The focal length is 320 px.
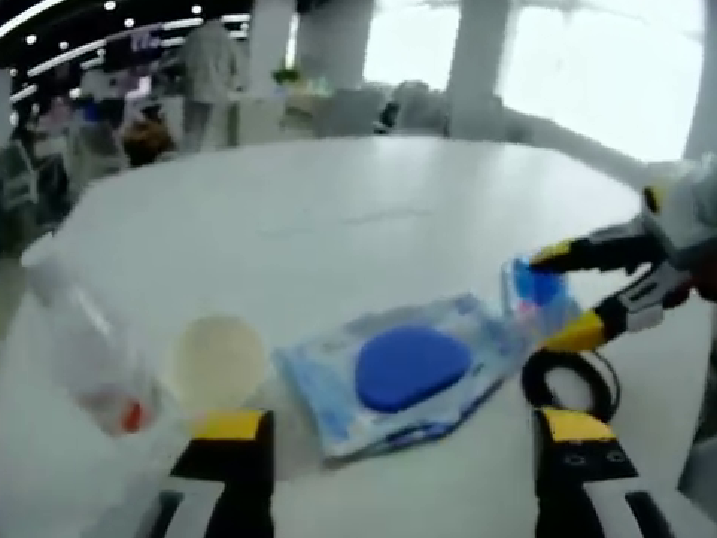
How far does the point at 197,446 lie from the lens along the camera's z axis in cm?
8.0

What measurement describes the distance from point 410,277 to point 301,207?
24.5 centimetres

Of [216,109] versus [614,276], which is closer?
[614,276]

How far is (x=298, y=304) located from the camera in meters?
0.337

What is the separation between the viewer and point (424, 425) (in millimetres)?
219

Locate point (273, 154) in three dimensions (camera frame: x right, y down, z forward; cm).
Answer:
(-23.7, -31.2, 80.7)

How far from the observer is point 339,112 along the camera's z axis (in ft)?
4.836

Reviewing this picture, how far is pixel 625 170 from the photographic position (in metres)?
1.584

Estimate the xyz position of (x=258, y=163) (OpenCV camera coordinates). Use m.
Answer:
(-0.253, -0.262, 0.735)

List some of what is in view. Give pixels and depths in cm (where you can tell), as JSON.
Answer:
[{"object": "clear plastic bottle", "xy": [88, 350]}, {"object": "white round table", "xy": [357, 187], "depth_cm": 63.1}, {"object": "small blue packet", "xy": [535, 288], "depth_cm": 35.2}, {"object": "paper cup", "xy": [215, 361], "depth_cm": 17.5}, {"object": "black ring", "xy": [573, 380]}]

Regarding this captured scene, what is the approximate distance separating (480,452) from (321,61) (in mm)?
5965

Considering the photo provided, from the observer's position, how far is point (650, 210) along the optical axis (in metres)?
0.157

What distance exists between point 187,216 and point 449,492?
0.538 m

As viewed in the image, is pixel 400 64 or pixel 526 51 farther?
pixel 400 64

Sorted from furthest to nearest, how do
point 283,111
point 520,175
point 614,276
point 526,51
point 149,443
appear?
point 283,111, point 526,51, point 520,175, point 614,276, point 149,443

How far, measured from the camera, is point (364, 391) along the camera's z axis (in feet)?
0.784

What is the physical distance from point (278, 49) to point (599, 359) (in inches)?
225.43

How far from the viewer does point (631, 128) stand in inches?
56.76
